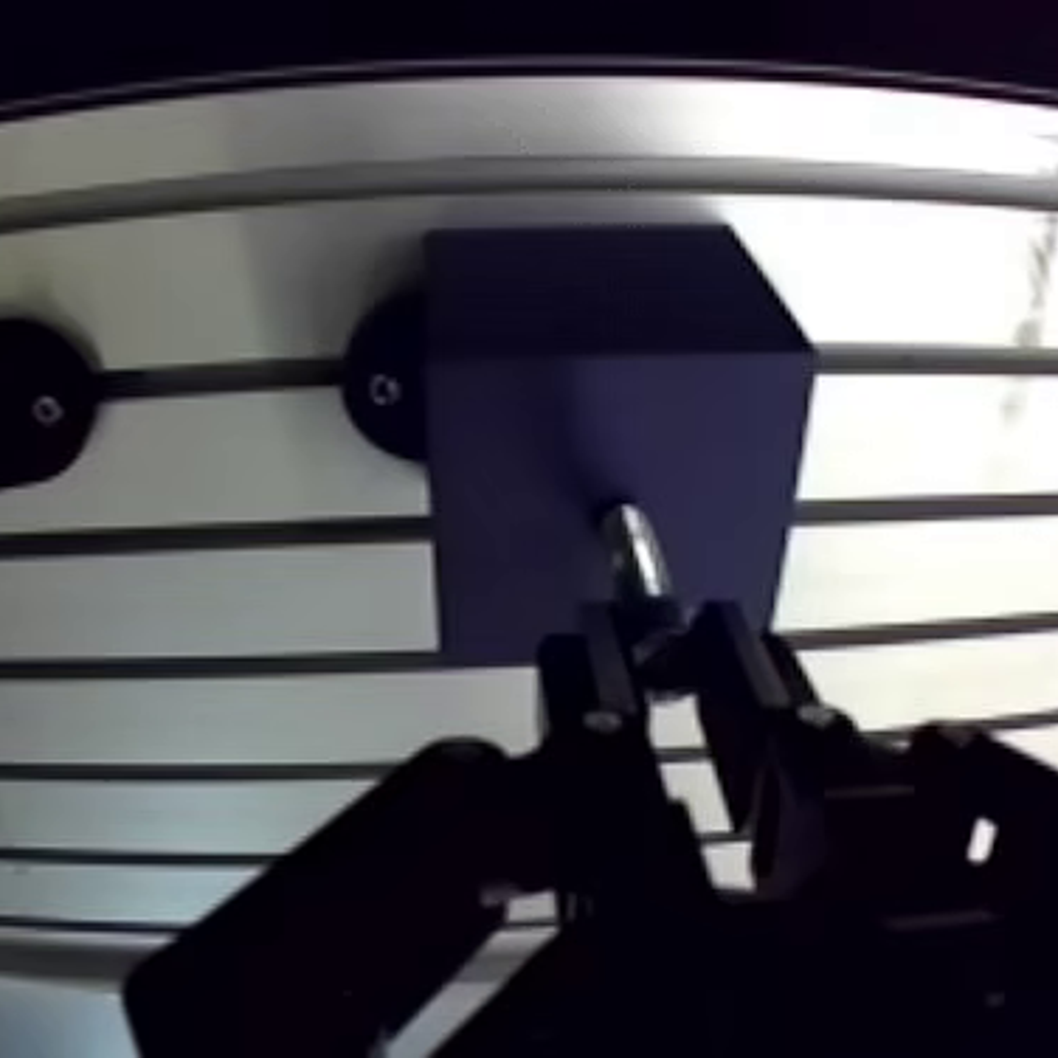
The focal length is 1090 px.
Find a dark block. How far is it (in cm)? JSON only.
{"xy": [606, 367], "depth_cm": 19.5}
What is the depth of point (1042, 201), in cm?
24.8
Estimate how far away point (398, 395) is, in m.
0.262
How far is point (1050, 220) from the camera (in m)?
0.248
